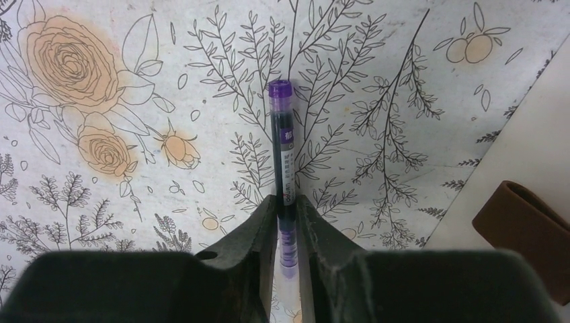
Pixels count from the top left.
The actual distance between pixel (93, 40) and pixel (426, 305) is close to 143 mm.
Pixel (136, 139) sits 139 mm from the camera.
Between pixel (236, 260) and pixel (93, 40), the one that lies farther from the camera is pixel (93, 40).
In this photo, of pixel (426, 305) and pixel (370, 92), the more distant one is pixel (370, 92).
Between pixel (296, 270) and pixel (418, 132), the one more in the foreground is pixel (418, 132).
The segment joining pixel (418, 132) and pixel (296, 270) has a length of 106 mm.
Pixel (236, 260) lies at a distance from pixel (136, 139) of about 100 mm.
